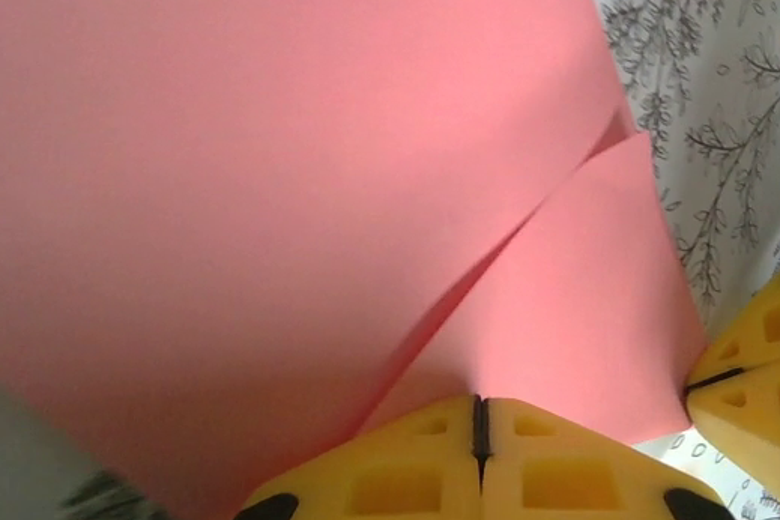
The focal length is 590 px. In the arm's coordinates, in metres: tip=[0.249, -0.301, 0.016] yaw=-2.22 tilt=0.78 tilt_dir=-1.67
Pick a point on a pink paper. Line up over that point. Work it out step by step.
Pink paper: pixel (577, 325)
Going straight down, the gripper lands at: (467, 421)
Offset right in the picture ≈ 0.027 m
Offset up in the picture ≈ 0.011 m
Picture right, in the arm's axes = (cos(yaw), sin(yaw)) = (cos(-2.22), sin(-2.22)) = (-0.605, -0.797)
Picture up, in the arm's axes = (-sin(yaw), cos(yaw)) = (0.797, -0.605)
Move = offset right × picture right + offset up × picture up = 0.027 × (-0.605, -0.797) + 0.011 × (0.797, -0.605) = (-0.008, -0.028) m
Target = tip + move = (0.249, -0.301) + (-0.008, -0.028) = (0.241, -0.329) m
Length of the move = √((-0.008)² + (-0.028)²) = 0.029 m
Lined up before the move (within 0.02 m)? 0.029 ≥ 0.02, so no
